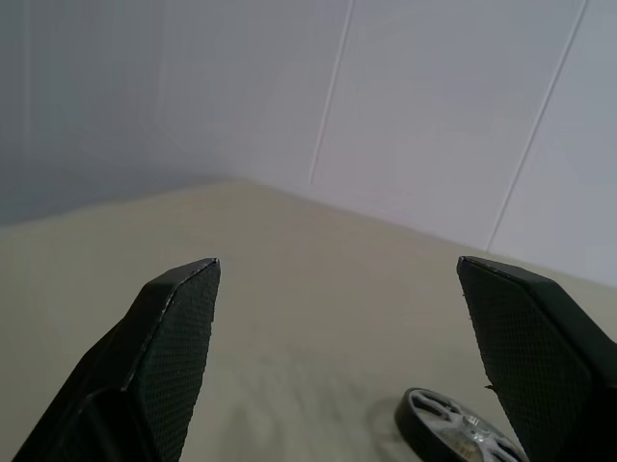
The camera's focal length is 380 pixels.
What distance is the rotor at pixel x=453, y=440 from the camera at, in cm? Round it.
20 cm.
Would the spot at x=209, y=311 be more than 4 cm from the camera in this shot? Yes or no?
Yes.
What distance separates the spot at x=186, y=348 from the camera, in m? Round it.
0.08 m.
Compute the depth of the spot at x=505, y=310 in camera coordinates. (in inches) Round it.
3 in.
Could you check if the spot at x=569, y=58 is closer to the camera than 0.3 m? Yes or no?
No.
